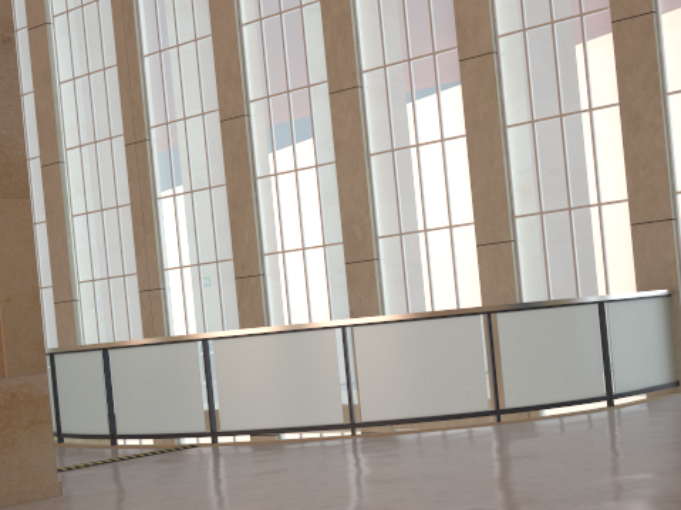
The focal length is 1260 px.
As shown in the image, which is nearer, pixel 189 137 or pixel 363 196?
pixel 363 196

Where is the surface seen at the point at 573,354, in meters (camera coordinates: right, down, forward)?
(3.57, 1.52, 19.06)

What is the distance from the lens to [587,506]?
10.2 metres

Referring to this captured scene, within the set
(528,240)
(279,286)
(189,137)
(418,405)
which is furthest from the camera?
(189,137)

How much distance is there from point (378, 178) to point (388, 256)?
159 cm

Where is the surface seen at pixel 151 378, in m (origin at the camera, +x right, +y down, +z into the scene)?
(-3.07, 2.02, 20.52)

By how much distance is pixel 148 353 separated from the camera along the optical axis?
20547 millimetres

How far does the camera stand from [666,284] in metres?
21.1

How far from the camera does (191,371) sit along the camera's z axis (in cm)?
1998

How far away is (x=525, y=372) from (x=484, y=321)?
4.88 m

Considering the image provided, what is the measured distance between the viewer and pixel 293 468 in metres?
15.3

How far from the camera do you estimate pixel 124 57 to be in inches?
1194

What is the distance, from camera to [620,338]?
19.7m

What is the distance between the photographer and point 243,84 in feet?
91.2

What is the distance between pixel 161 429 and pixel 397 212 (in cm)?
723

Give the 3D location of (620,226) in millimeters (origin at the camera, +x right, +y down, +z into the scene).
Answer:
(4891, -494, 21845)

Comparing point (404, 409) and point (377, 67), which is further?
point (377, 67)

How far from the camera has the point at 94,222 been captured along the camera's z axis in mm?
31504

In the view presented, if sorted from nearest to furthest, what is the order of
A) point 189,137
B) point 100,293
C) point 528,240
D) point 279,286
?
point 528,240, point 279,286, point 189,137, point 100,293

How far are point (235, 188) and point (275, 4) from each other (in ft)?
13.2

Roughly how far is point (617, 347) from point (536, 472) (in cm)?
737

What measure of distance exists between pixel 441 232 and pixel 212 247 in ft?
21.3
